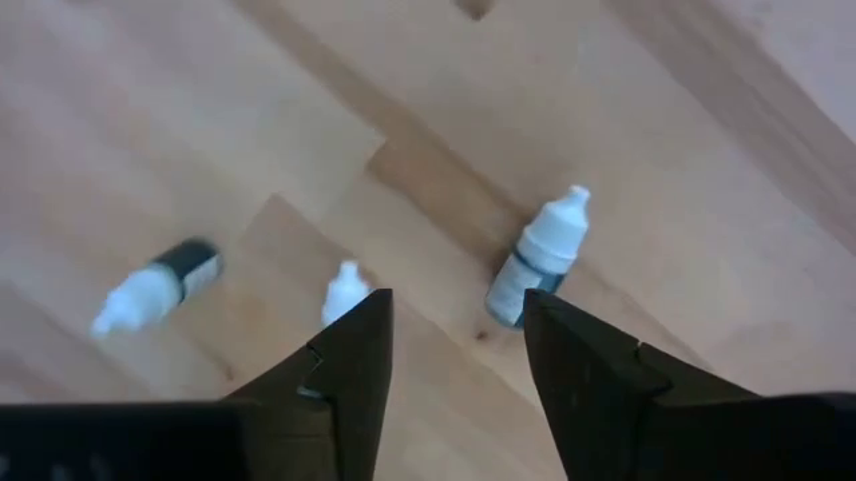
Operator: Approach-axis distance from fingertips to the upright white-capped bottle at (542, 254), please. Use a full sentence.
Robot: The axial distance from the jaws to the upright white-capped bottle at (542, 254) is 2.7 centimeters.
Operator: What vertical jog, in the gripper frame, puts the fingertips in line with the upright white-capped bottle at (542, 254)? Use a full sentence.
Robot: In the tool frame, the up-or-down offset from the tool line to the upright white-capped bottle at (542, 254) is 0.4 centimeters up.
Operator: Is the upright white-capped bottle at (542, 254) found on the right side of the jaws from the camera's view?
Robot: Yes.
